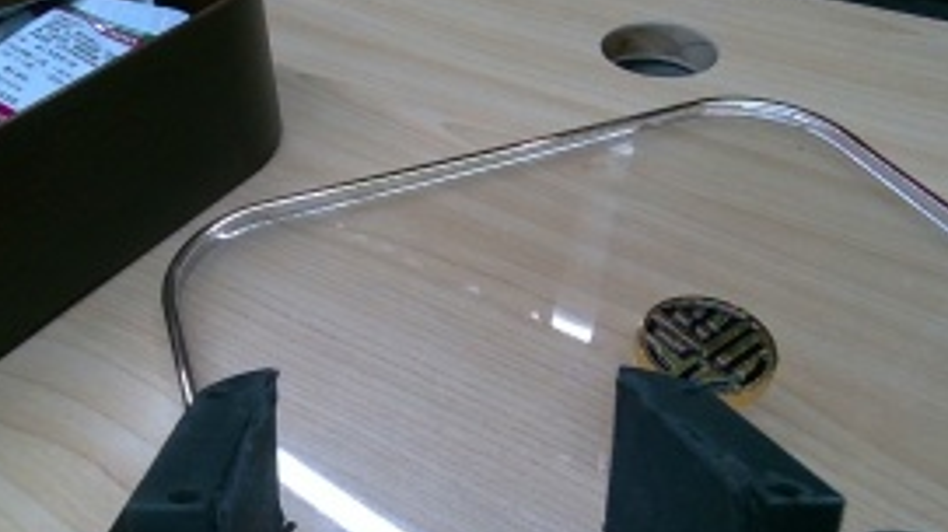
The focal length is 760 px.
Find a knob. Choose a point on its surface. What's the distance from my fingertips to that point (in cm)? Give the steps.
Where the fingertips would meet: at (440, 415), depth ≈ 11.2 cm
Knob: at (708, 337), depth ≈ 18.4 cm
Ahead = object depth - fingertip depth = 18.4 - 11.2 = 7.2 cm
Right of the fingertips ≈ 7.1 cm
Down from the fingertips ≈ -1.4 cm
Distance = √(ahead² + right² + down²) = √(7.2² + 7.1² + (-1.4)²) = 10.2 cm
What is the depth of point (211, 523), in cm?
6.9
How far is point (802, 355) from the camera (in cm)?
21.7
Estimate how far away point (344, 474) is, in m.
0.20
